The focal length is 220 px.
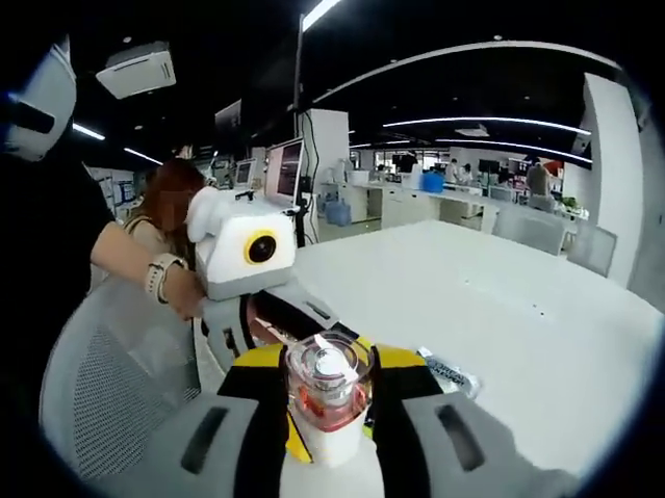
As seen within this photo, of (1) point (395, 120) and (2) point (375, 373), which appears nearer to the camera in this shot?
(2) point (375, 373)

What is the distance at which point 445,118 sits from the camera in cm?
381.5

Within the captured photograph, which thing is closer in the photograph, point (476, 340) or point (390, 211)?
point (476, 340)

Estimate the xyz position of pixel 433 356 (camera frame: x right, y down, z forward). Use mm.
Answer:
(150, 159, 273)

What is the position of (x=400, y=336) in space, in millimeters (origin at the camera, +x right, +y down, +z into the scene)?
(110, 143, 326)

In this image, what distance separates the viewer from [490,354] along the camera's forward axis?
0.820 ft

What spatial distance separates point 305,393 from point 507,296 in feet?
1.689

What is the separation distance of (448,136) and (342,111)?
108.65 inches

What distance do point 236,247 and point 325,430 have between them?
129mm

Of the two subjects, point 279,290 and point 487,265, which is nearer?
point 279,290

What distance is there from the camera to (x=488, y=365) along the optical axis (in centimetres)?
23.1

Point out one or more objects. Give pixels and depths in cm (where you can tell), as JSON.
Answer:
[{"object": "flat foil sachet", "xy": [454, 372], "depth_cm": 23.4}, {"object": "cap", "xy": [330, 375], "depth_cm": 9.2}, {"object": "grey mesh chair", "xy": [104, 396]}]

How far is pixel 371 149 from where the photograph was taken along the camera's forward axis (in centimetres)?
541.9

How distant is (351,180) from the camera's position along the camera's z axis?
12.405ft

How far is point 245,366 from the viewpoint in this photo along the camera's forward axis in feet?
0.264

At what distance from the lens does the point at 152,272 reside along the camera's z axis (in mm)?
182

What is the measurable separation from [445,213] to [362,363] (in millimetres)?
3251

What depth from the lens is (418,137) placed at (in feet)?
16.172
